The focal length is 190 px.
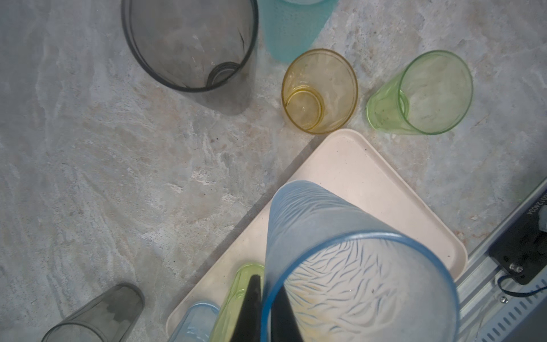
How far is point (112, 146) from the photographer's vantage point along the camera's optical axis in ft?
0.854

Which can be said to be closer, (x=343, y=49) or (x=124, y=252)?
(x=343, y=49)

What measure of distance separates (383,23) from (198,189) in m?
0.323

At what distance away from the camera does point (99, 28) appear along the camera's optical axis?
9.70 inches

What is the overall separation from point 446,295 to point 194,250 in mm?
272

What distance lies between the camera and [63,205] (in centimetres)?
26.7

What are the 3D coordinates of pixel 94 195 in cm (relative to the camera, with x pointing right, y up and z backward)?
(-24.4, -2.8, -26.6)

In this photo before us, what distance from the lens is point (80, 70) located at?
0.822 feet

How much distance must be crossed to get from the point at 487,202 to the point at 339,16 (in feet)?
1.057

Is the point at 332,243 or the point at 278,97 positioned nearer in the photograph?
the point at 332,243

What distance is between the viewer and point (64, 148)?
0.851ft

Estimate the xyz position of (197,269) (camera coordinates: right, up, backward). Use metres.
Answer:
(-0.104, -0.130, -0.279)

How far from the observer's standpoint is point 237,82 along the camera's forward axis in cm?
13.4

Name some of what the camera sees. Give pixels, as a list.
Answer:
- tall blue glass [340, 242]

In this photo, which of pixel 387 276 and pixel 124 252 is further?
pixel 124 252

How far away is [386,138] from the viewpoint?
26.6 centimetres

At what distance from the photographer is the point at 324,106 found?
0.254 meters

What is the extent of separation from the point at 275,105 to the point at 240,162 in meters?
0.087
